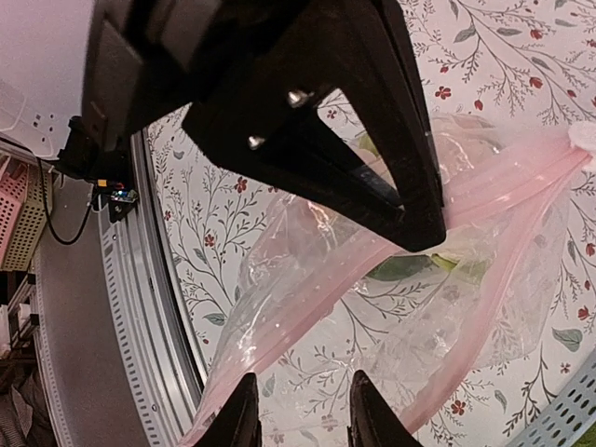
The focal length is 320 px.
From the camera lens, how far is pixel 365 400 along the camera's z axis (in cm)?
7.3

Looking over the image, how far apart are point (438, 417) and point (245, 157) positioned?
270 millimetres

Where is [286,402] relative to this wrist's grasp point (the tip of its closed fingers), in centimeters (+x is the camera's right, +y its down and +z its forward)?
(-1.4, 13.1, 19.4)

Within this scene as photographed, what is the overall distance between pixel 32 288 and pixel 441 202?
3.101 feet

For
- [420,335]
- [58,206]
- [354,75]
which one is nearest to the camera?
[354,75]

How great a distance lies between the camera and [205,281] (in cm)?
36.3

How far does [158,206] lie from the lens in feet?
1.413

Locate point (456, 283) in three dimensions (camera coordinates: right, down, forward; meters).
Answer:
(0.135, 0.053, 0.246)

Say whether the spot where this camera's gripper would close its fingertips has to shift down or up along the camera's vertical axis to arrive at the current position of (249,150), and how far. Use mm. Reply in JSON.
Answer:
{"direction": "up", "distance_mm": 74}

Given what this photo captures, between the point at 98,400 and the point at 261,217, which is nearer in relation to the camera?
the point at 261,217

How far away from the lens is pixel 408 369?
248 millimetres

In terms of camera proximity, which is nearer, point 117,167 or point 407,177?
point 407,177

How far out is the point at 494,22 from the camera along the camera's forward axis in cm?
27.1

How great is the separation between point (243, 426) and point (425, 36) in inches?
15.44

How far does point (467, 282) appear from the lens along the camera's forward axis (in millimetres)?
241

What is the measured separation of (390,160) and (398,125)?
11 millimetres

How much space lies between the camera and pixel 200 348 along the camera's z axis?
34.6 centimetres

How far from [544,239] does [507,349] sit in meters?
0.099

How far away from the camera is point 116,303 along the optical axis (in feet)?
1.417

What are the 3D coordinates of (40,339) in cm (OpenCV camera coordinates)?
(-63.9, 29.0, 56.5)

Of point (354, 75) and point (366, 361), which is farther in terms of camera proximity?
point (366, 361)

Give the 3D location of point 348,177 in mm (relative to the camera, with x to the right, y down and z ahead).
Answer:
(16, -14, 102)

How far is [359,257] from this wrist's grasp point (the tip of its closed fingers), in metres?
0.050

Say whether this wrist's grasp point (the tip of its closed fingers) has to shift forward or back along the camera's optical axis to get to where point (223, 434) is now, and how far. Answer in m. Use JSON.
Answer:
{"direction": "back", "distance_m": 0.033}

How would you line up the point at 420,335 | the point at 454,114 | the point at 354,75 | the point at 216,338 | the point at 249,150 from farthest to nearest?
the point at 216,338, the point at 454,114, the point at 420,335, the point at 249,150, the point at 354,75

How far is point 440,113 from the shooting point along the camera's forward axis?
0.283 m

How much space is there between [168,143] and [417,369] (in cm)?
44.8
